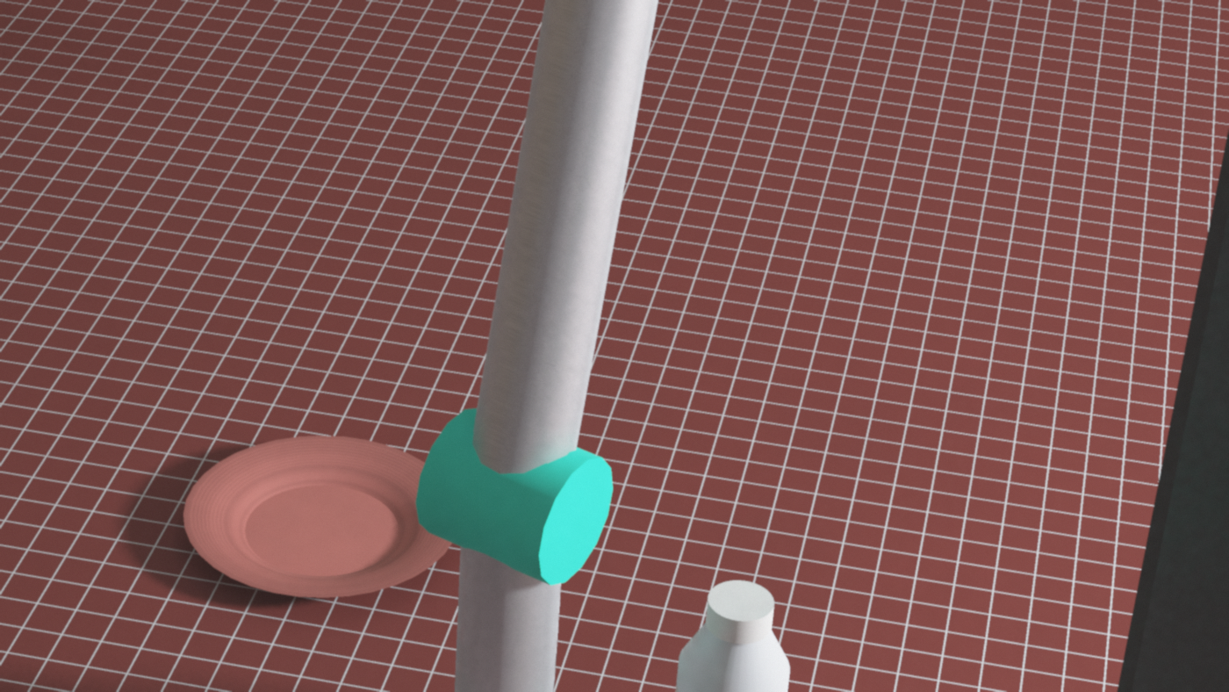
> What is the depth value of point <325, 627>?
approx. 1.48 m
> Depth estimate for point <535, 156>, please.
approx. 1.21 m
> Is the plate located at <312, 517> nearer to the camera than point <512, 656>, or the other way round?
point <512, 656>
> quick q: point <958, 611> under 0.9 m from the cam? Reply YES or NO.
NO
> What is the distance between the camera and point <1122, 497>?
approx. 1.62 m
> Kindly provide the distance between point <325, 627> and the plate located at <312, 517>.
approx. 0.09 m
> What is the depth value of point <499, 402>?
approx. 1.25 m
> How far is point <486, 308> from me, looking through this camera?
approx. 1.74 m
